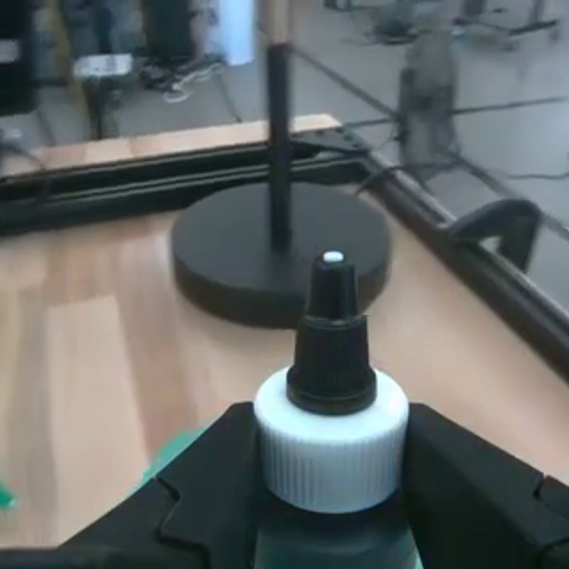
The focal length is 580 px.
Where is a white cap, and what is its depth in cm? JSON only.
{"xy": [333, 455], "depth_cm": 9.1}
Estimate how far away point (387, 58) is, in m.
4.018
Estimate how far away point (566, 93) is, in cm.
326.7
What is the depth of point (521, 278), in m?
0.373
